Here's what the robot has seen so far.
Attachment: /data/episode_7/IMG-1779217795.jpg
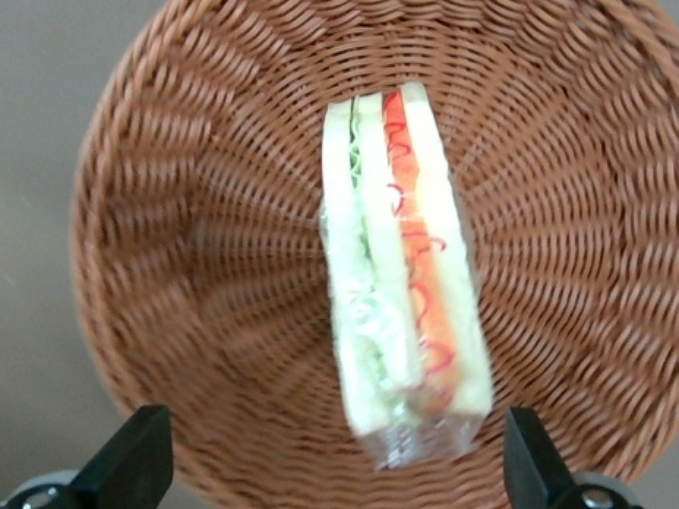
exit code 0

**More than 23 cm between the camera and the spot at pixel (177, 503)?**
yep

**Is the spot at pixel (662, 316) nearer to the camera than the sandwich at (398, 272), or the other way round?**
sandwich at (398, 272)

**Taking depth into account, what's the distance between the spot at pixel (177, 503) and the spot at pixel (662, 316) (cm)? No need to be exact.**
28

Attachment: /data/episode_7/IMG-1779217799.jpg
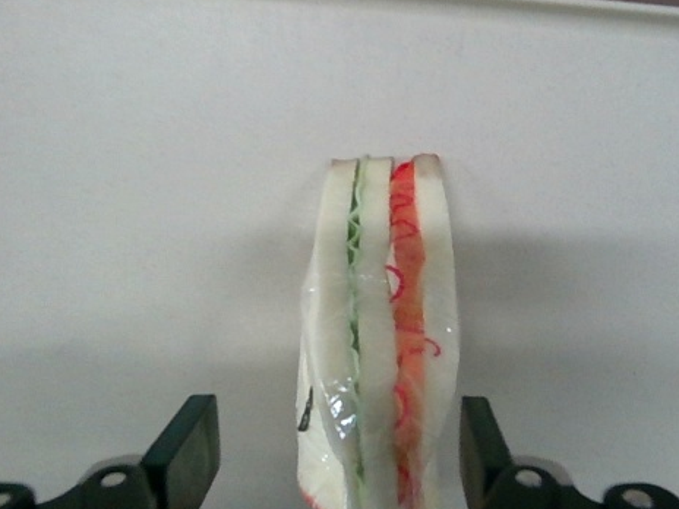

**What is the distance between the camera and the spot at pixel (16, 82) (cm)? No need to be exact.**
23

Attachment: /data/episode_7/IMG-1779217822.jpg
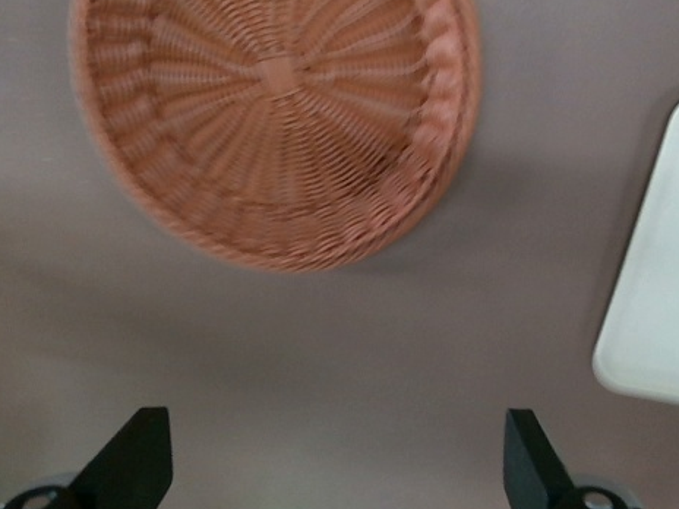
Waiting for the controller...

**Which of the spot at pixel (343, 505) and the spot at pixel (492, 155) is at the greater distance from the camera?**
spot at pixel (343, 505)

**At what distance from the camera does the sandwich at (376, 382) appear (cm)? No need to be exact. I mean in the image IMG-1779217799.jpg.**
19

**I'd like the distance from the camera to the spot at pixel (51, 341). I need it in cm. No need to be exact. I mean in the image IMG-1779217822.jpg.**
58

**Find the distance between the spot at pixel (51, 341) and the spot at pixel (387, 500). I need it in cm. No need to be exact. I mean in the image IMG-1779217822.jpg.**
37

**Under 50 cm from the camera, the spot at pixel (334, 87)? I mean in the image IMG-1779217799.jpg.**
yep

